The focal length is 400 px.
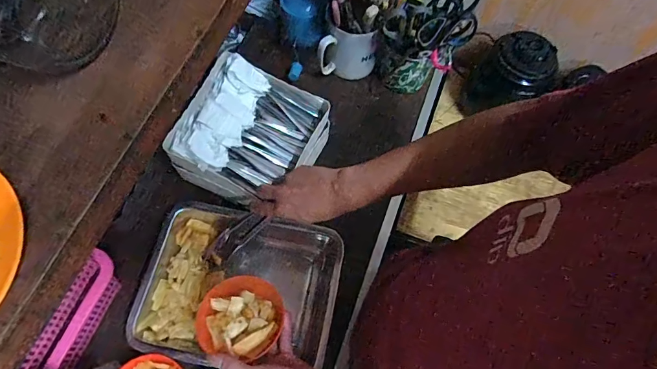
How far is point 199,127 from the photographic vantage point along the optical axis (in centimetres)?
63.7

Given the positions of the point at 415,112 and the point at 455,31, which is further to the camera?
the point at 415,112

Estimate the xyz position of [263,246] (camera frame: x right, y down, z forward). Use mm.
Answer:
(-111, 107, 681)

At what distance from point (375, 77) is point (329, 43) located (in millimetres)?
127

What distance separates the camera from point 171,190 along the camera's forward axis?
0.670 m

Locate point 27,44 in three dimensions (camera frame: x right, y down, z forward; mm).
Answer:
(-332, -153, 446)

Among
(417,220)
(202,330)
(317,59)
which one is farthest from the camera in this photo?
(317,59)

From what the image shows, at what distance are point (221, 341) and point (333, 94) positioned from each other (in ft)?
1.843

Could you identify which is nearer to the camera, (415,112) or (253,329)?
(253,329)

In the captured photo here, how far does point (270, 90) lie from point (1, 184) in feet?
1.413

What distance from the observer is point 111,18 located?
474 mm

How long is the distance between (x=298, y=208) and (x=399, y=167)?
0.148 metres

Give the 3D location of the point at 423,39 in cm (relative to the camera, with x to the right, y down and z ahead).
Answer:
(16.1, -24.5, 68.7)

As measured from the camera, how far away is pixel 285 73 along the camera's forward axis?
2.804ft

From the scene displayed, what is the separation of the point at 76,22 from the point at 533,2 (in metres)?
0.722

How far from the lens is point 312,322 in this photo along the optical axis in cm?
66.0

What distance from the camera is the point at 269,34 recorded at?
854mm

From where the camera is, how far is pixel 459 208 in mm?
776

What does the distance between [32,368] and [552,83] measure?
91.2 cm

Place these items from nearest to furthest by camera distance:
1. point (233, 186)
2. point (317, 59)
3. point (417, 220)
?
point (233, 186)
point (417, 220)
point (317, 59)

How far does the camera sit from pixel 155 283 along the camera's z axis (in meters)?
0.628

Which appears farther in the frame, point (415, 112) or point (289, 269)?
point (415, 112)

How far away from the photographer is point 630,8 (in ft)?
2.278
